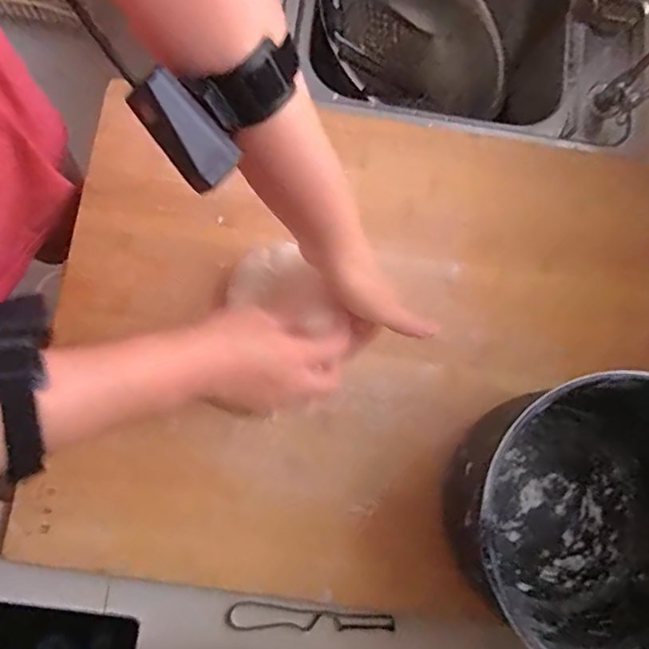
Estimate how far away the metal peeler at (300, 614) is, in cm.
52.2
